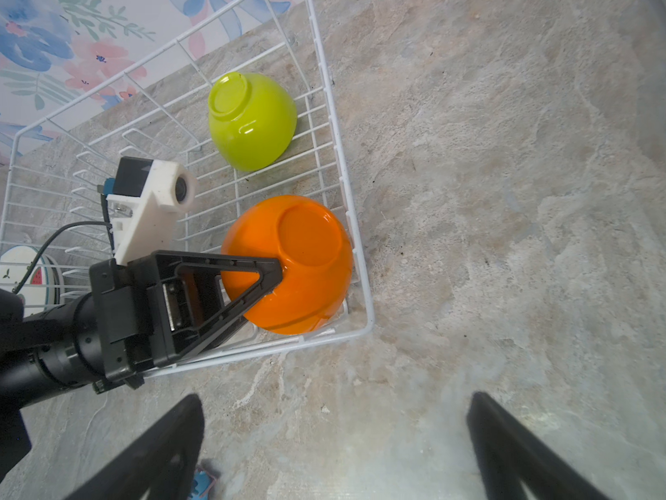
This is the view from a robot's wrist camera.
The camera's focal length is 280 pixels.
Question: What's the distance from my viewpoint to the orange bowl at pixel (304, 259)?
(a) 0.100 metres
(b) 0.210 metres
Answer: b

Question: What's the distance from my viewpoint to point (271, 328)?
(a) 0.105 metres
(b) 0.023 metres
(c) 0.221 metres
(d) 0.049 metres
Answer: c

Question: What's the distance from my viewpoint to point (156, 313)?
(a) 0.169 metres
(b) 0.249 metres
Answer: a

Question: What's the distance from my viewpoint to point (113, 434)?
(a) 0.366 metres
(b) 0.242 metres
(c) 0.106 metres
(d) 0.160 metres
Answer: a

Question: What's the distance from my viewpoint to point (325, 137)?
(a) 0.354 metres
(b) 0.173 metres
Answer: a

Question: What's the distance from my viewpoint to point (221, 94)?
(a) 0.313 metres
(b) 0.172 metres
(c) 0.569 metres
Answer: a

